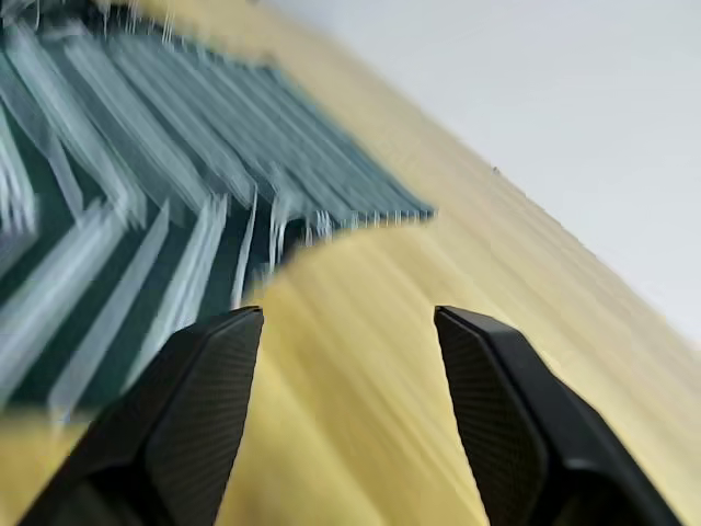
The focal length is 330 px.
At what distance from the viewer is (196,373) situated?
6.4 centimetres

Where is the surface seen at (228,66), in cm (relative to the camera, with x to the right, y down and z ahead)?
(-13.3, -23.6, 36.3)

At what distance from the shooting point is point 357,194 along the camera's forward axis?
306 millimetres

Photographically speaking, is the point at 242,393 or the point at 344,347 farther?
the point at 344,347

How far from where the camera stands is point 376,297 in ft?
0.70

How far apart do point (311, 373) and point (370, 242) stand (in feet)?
0.43

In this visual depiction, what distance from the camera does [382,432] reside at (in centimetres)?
15.0

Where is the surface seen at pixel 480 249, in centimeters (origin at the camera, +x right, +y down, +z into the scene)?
(14.4, -3.7, 36.8)

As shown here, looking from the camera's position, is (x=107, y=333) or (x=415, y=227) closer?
(x=107, y=333)

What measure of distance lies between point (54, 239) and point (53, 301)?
0.03 m

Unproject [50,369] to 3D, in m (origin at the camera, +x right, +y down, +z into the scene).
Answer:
(-0.097, 0.028, 0.107)

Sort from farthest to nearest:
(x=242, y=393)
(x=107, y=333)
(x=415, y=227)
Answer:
1. (x=415, y=227)
2. (x=107, y=333)
3. (x=242, y=393)

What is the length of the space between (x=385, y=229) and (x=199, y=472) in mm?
242

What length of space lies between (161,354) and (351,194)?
0.831 feet

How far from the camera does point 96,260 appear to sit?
0.450 feet

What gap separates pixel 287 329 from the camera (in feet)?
0.53

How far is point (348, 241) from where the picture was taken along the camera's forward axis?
24.1 cm

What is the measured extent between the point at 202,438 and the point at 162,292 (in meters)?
0.10

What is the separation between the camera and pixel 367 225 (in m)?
0.28

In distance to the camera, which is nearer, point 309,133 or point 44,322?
point 44,322

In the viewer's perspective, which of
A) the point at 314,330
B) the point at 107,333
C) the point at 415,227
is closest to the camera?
the point at 107,333

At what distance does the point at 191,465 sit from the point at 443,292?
0.744ft

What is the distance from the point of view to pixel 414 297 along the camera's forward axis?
0.778 ft
